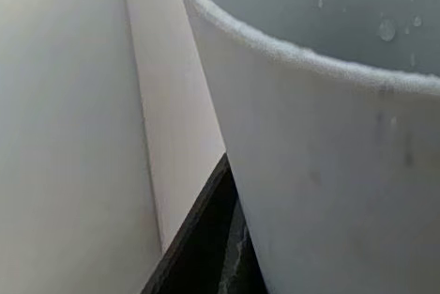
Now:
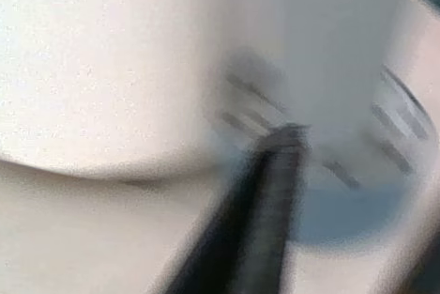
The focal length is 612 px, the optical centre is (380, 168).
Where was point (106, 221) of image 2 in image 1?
out of view
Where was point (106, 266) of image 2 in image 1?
out of view
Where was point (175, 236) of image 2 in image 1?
out of view
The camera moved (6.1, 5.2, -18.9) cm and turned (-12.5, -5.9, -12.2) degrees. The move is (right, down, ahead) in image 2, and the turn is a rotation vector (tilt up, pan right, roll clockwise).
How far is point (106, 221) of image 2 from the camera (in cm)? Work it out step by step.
Same point in image 1: out of view, so can't triangulate
Depth ≈ 33.3 cm
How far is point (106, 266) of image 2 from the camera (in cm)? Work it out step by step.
Same point in image 1: out of view, so can't triangulate
Depth ≈ 31.1 cm
